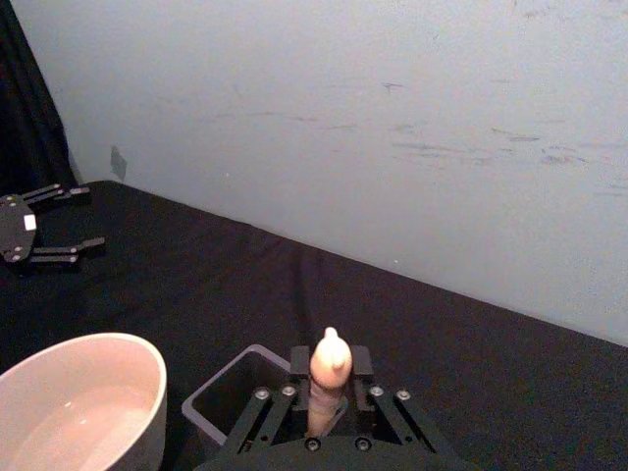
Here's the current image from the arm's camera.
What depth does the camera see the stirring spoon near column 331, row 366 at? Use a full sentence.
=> Measured from the camera, the stirring spoon near column 331, row 366 is 143 mm away.
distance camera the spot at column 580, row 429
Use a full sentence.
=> The spot at column 580, row 429 lies at roughly 289 mm from the camera.
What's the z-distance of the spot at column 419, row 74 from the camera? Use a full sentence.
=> Relative to the camera, the spot at column 419, row 74 sits at a depth of 363 mm.
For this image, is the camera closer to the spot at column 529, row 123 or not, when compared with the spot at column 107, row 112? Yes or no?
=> yes
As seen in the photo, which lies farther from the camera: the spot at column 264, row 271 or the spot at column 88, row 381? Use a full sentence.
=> Looking at the spot at column 264, row 271 and the spot at column 88, row 381, the one further back is the spot at column 264, row 271.
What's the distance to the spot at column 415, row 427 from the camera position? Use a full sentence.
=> The distance from the camera to the spot at column 415, row 427 is 121 mm.
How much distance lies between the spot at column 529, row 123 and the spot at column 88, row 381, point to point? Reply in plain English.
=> Straight-line distance, the spot at column 529, row 123 to the spot at column 88, row 381: 423 mm.
